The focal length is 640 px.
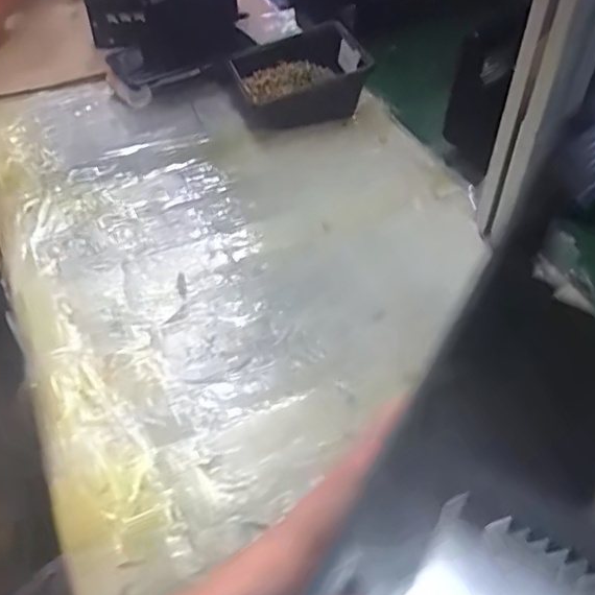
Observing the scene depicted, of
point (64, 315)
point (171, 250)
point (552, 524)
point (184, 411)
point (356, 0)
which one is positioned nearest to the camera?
point (552, 524)

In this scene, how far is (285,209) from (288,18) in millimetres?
277

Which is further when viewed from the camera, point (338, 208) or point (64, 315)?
point (338, 208)

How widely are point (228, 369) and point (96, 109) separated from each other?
406 millimetres

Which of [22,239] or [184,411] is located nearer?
[184,411]

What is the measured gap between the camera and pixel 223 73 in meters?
0.729

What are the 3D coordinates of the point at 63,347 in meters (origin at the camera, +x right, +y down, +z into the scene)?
(-0.174, 0.036, 0.492)

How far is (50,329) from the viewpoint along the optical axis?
1.687ft

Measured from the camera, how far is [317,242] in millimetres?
570

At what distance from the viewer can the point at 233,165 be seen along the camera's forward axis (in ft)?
2.158

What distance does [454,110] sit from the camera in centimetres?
65.3

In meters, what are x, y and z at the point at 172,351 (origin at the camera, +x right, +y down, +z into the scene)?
(-0.094, 0.040, 0.493)

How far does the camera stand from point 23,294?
1.749 ft

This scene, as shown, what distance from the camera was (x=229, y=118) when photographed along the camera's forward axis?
28.11 inches

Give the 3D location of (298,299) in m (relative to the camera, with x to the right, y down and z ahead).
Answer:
(0.001, 0.001, 0.526)

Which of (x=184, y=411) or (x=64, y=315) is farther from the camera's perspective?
(x=64, y=315)

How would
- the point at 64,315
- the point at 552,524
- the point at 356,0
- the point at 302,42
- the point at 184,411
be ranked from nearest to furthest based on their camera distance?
the point at 552,524 < the point at 184,411 < the point at 64,315 < the point at 302,42 < the point at 356,0

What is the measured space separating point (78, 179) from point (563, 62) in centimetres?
46.1

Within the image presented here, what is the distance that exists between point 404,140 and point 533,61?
224mm

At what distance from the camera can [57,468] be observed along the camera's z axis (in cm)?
43.0

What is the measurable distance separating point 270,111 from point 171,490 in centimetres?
41.1

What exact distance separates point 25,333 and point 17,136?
0.276 meters

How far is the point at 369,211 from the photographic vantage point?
60.0 centimetres
